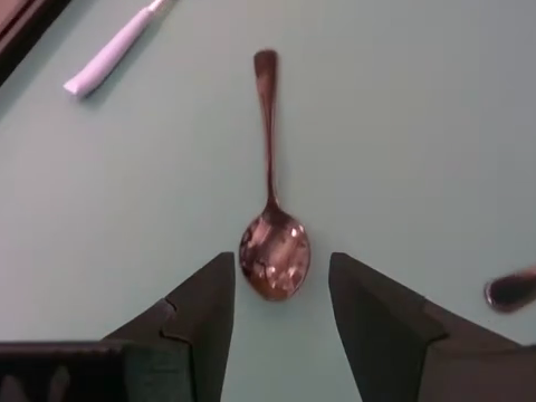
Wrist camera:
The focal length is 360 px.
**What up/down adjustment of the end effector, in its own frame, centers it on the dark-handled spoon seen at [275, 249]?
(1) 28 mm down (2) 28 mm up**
1

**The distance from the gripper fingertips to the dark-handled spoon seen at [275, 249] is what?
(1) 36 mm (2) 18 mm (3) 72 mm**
3

